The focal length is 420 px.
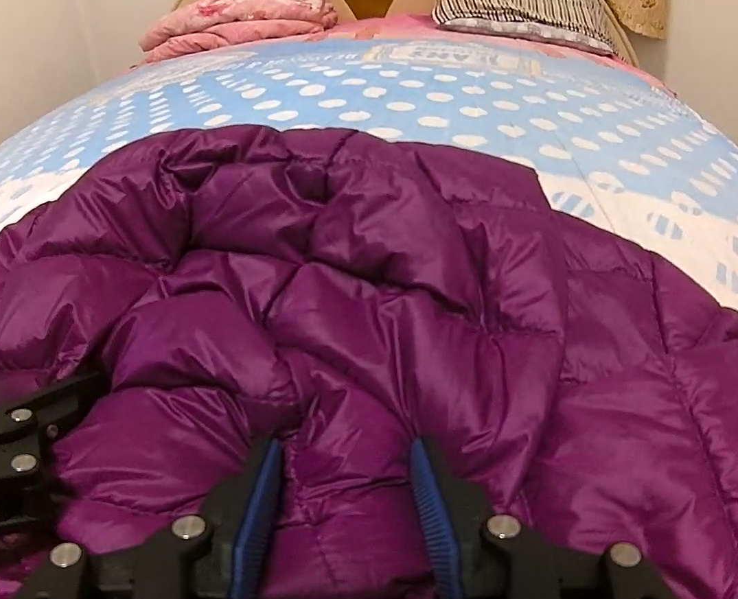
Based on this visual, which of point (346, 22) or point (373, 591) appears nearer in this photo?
point (373, 591)

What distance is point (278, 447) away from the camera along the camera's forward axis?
103 millimetres

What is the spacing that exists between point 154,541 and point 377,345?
8.9 cm

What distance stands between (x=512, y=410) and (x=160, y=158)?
177 millimetres

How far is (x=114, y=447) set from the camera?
10.1 centimetres

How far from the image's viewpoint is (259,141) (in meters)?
0.17

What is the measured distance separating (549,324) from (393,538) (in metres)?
0.09

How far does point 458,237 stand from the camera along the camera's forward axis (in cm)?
15.2

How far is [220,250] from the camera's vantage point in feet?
0.55

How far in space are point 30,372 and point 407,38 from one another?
0.97 m

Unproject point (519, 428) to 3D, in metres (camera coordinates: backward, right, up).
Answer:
(-0.108, 0.042, -0.035)

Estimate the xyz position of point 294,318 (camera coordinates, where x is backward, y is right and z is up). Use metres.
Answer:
(-0.138, -0.025, -0.006)

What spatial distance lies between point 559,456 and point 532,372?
0.03 m

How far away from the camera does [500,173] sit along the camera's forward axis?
0.18 metres

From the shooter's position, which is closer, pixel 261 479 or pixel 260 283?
pixel 261 479

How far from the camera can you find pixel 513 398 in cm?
11.6

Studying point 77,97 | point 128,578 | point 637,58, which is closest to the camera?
point 128,578

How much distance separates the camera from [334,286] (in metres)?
0.15

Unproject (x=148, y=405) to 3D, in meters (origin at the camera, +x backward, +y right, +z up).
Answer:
(-0.116, -0.069, -0.032)

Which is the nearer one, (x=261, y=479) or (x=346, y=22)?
(x=261, y=479)

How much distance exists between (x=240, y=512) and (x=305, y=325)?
0.232 ft

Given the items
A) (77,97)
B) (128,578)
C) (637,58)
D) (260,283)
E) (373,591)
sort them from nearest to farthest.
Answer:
(128,578) < (373,591) < (260,283) < (77,97) < (637,58)

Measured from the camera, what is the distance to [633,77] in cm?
70.0
